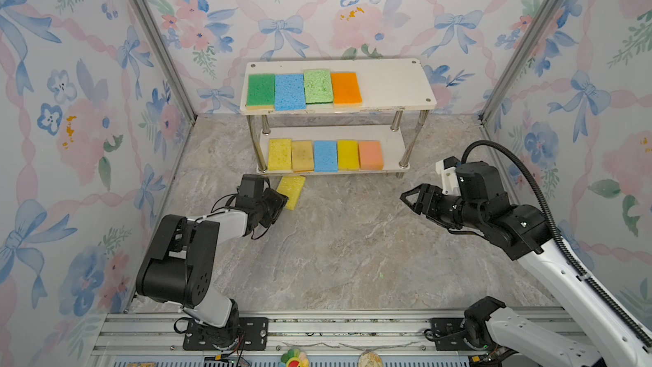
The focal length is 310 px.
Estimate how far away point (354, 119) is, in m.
1.24
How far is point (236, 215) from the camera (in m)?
0.65
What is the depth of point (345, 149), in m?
1.02
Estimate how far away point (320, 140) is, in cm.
105.5
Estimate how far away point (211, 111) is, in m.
1.26
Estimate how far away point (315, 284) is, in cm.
83.4
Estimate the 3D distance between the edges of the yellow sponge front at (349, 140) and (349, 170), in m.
0.11
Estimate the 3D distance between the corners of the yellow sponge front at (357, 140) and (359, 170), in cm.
11.0
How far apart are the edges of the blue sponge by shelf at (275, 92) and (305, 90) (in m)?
0.08
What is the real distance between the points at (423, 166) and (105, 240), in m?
0.97
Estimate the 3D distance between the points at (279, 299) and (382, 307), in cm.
27.2
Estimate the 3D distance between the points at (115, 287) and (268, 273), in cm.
40.0
